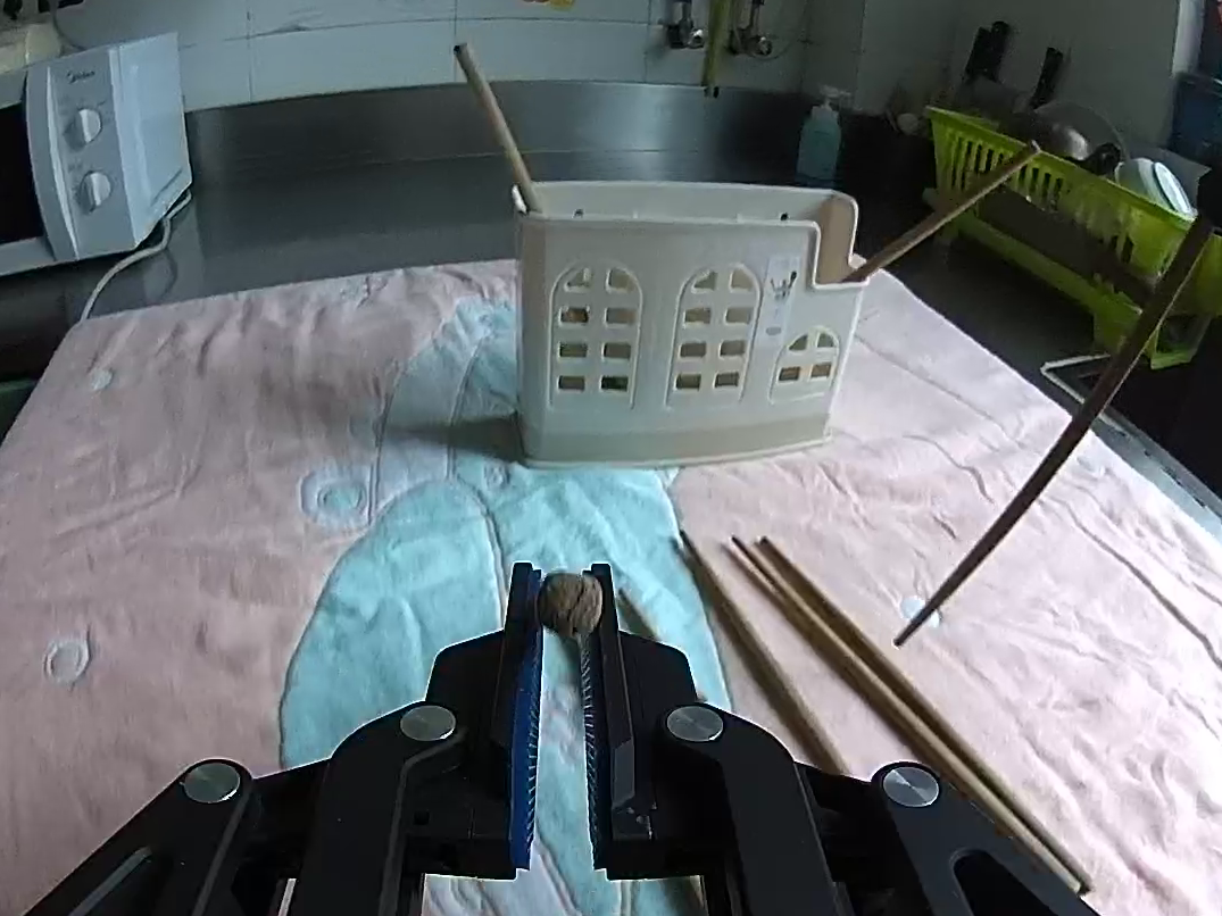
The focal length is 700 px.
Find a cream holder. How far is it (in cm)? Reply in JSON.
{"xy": [688, 342], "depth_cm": 35.2}
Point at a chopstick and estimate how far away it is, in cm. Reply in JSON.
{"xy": [571, 604], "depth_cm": 11.2}
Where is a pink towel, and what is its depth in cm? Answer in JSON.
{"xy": [159, 536], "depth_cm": 31.8}
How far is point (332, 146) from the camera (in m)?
1.01
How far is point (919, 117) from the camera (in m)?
1.03
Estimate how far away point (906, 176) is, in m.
1.00
